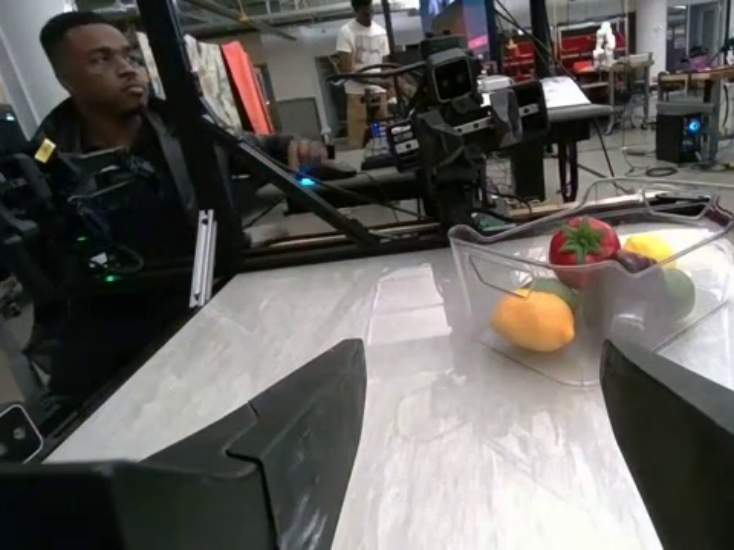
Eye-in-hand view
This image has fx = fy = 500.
**Looking at the image, is the red tomato situated on the gripper's left or right?**
Right.

**Is the yellow fruit at (531, 313) left or right of the gripper, and by how much? Spell it out.**
Three inches right.

**Determine if the end effector, advanced 30 inches along its pointing direction, would still be short of the yellow fruit at (531, 313). Answer yes or no.**
No.

